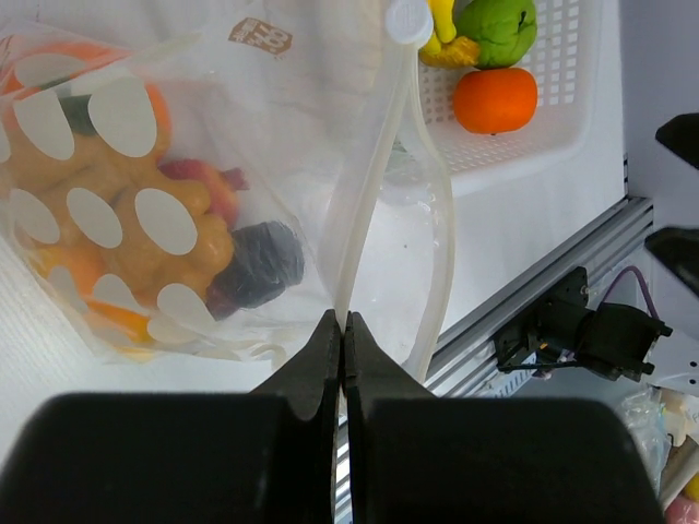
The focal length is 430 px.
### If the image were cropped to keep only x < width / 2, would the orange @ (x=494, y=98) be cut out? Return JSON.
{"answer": "yes"}

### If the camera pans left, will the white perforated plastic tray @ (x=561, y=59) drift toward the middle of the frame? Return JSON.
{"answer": "no"}

